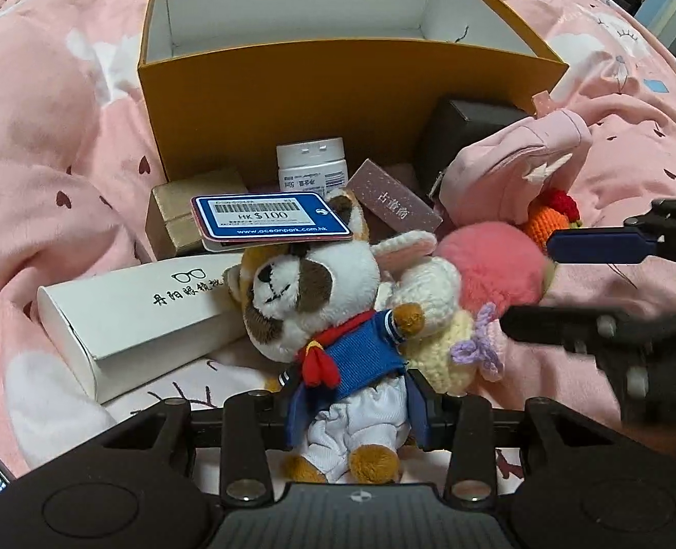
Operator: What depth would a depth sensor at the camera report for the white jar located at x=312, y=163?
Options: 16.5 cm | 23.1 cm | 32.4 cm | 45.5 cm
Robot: 23.1 cm
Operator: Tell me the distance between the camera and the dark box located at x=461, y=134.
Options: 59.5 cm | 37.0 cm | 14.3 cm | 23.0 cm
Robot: 23.0 cm
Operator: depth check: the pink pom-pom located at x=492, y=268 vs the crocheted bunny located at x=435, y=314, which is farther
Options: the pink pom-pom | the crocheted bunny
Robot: the pink pom-pom
